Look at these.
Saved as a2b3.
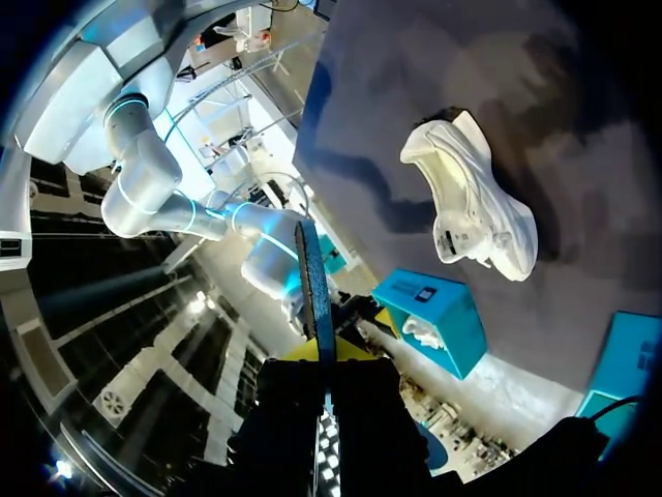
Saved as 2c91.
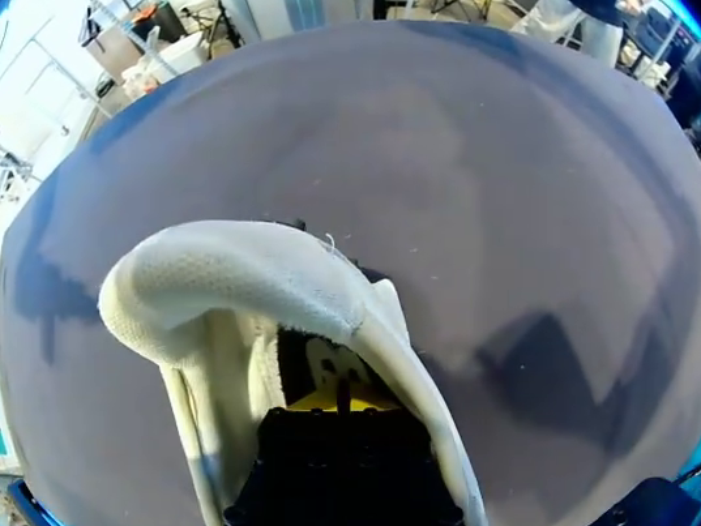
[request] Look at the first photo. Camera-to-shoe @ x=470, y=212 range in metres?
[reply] 0.21 metres
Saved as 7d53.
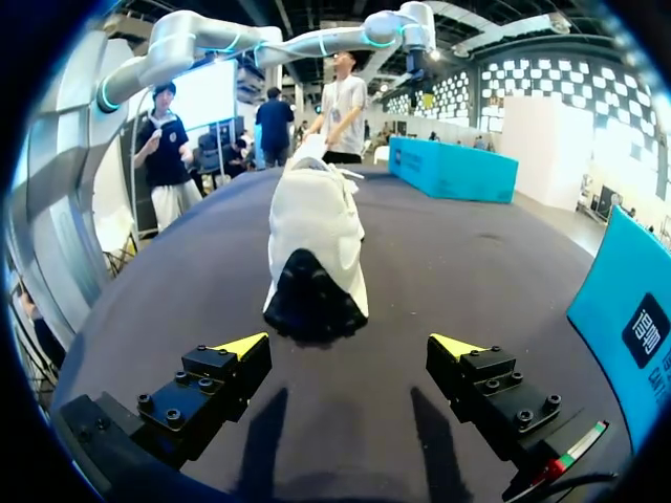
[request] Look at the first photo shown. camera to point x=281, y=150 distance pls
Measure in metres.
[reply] 2.97 metres
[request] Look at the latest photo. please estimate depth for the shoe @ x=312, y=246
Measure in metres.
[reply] 0.13 metres
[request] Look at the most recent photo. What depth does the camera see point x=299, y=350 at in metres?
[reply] 0.16 metres
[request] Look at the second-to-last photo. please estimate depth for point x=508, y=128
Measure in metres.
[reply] 0.17 metres
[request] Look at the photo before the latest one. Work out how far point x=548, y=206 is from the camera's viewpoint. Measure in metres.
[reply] 0.15 metres
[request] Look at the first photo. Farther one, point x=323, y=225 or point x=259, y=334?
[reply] point x=259, y=334
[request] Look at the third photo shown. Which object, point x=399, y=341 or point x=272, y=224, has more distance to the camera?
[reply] point x=399, y=341
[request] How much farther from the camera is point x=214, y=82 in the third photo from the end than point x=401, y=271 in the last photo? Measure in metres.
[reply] 1.95 metres
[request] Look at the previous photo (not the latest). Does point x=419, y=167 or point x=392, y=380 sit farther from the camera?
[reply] point x=419, y=167
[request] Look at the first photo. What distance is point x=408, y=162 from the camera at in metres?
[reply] 0.25 metres
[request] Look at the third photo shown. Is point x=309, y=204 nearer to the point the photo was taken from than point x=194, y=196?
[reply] yes
